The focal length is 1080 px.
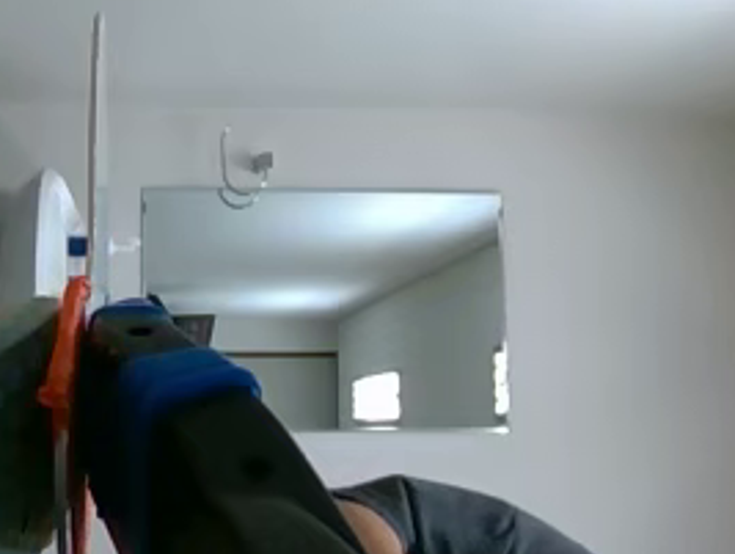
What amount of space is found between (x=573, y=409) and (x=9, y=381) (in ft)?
9.426

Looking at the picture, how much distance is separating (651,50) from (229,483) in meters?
2.678

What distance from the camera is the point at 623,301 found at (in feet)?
9.748

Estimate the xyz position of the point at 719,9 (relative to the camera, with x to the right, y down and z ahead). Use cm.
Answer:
(72.0, -55.5, 241.7)

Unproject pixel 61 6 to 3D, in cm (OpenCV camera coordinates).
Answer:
(-66.0, -58.5, 227.7)

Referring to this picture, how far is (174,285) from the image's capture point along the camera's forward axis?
3.101 meters

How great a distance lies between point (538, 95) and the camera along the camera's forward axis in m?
2.897

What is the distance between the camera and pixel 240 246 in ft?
9.871

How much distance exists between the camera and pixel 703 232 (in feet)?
9.961

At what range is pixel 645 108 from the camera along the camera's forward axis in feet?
9.924

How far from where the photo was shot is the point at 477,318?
300.4cm

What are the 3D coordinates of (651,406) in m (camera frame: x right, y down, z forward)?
(0.717, 0.338, 2.937)

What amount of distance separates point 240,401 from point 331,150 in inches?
111.33

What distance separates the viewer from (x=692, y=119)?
3.078 metres

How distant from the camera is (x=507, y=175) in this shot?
2975mm
